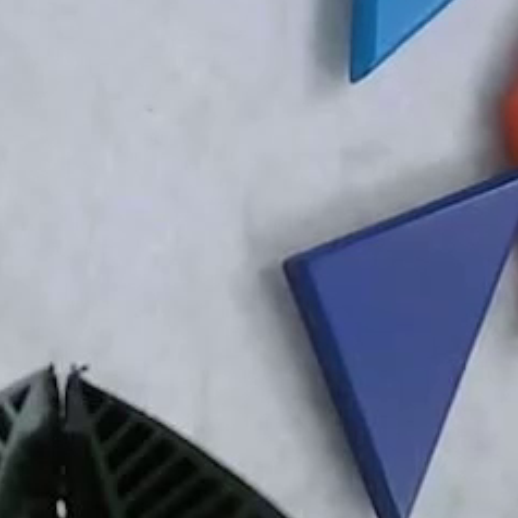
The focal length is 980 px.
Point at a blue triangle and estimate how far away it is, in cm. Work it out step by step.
Position in the image: (395, 294)
Endpoints: (291, 285), (468, 353)
Span in the image = √((468 − 291)² + (353 − 285)²) = 190 px
True span ≈ 3.1 cm
Depth = focal length × true span ÷ span in the image = 980 × 3.1 ÷ 190 = 16.0 cm
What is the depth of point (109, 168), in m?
0.162
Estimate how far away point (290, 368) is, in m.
0.164
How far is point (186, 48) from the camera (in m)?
0.166
